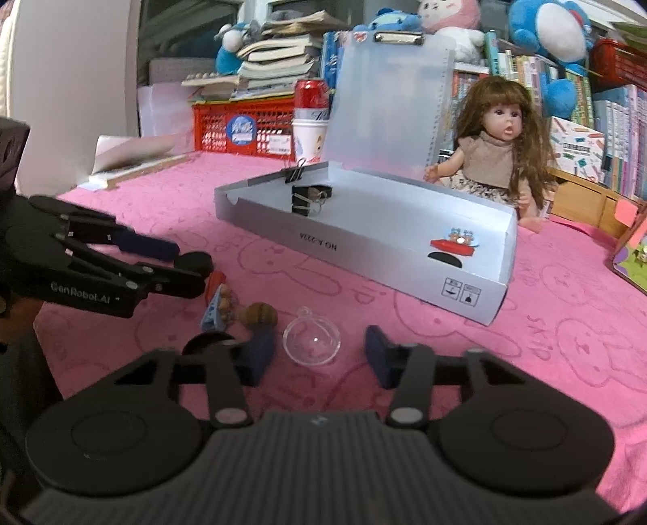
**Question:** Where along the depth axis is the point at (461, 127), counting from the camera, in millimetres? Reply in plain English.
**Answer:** 427 mm.

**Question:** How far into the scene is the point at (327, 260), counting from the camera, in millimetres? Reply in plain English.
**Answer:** Close to 252 mm.

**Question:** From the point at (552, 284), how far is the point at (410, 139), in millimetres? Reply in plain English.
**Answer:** approx 345 mm

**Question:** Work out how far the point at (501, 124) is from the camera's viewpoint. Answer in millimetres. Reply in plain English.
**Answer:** Maybe 361 mm.

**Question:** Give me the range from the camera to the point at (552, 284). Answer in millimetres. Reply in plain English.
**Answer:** Somewhere near 239 mm.

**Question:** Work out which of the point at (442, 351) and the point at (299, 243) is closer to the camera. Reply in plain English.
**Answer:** That's the point at (442, 351).

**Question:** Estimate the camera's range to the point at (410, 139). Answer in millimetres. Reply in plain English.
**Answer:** Roughly 480 mm from the viewpoint.

